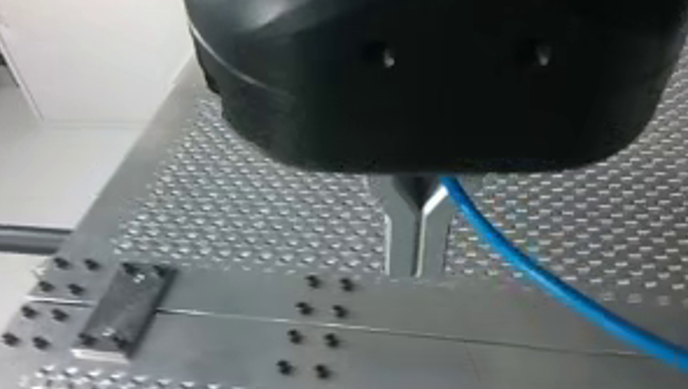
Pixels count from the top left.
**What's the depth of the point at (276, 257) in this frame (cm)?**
62.8 centimetres

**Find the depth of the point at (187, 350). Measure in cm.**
55.9 centimetres

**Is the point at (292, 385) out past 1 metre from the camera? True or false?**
False

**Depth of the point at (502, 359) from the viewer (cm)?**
51.0 centimetres

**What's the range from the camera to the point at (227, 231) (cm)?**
66.3 centimetres

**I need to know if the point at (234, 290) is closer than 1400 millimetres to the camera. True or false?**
True

